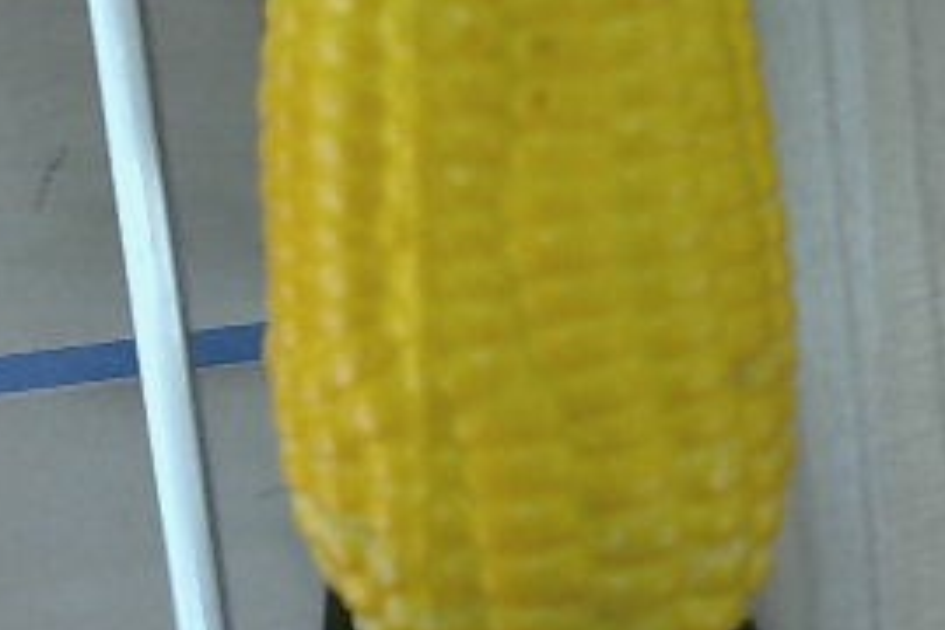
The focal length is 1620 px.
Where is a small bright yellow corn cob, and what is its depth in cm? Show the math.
Pixel: (526, 274)
Endpoints: (268, 194), (771, 176)
Apparent size = sqrt((771 - 268)**2 + (194 - 176)**2) = 503 px
True size ~ 4.2 cm
Distance from the camera = focal length * true size / apparent size = 1620 * 4.2 / 503 = 13.5 cm
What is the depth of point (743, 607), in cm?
13.4
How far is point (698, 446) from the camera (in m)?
0.129
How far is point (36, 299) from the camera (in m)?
0.411
